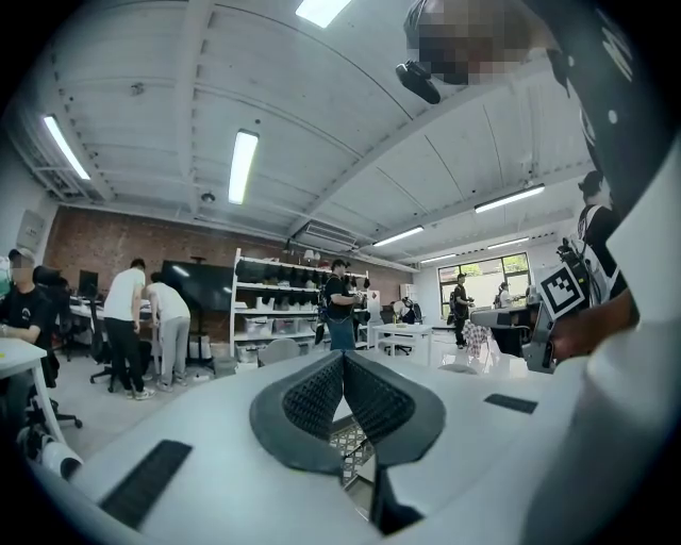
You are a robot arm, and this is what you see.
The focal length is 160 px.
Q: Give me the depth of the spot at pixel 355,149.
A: I'd say 1.61 metres.
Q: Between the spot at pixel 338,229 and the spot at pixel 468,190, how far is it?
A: Looks like 2.60 metres.
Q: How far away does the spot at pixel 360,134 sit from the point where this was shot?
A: It's about 1.41 metres away.
